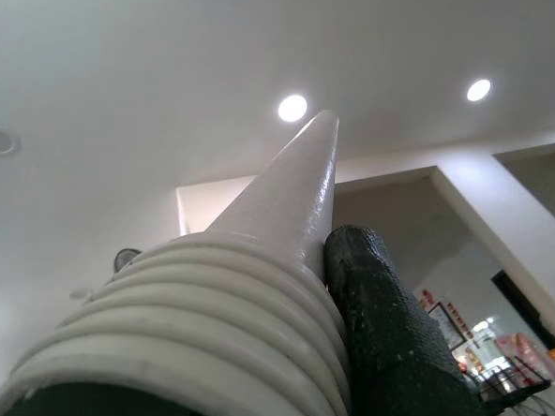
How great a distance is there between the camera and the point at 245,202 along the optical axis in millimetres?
94

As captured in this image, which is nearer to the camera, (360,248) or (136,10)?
(360,248)

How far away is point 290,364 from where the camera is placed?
0.200 feet

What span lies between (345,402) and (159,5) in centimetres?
96.4

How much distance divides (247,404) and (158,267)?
0.099ft

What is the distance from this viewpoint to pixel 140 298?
0.222ft

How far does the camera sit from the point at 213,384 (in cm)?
5.5

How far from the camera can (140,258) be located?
0.074 meters

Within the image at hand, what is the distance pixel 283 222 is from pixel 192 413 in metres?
0.045

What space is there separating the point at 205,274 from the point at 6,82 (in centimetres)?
107.0

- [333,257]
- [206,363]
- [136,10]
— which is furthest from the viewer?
[136,10]

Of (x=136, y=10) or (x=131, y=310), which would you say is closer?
(x=131, y=310)

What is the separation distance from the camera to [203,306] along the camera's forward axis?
6.5 centimetres

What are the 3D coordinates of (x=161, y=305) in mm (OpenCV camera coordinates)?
(-20, 17, 66)

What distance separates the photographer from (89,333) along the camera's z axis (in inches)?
2.47

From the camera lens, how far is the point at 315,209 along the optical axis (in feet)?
0.326

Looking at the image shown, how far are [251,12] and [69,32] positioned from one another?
0.413 meters

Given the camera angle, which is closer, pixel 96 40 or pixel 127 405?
pixel 127 405

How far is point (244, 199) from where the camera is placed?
9.7cm

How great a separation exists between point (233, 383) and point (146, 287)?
2.5 cm

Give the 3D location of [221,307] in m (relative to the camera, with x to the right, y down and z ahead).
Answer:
(-0.009, 0.017, 0.065)

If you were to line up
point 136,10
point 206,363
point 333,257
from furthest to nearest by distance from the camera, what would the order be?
point 136,10, point 333,257, point 206,363

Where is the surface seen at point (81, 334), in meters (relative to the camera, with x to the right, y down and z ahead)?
(-0.033, 0.021, 0.063)
